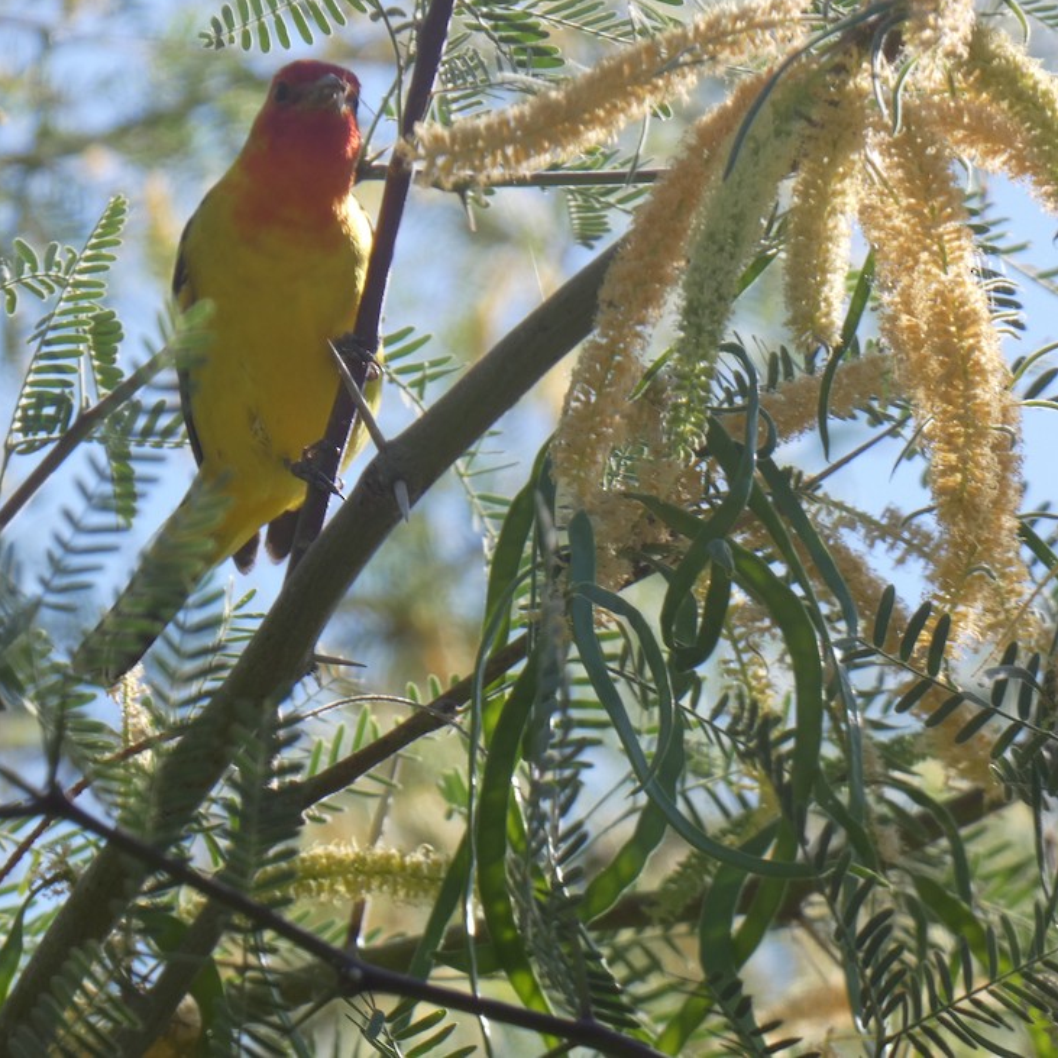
* **the yellow catkin at (947, 371) tip-to-tip length:** 13.2 cm
* **the yellow catkin at (947, 371) depth:** 66.2 cm
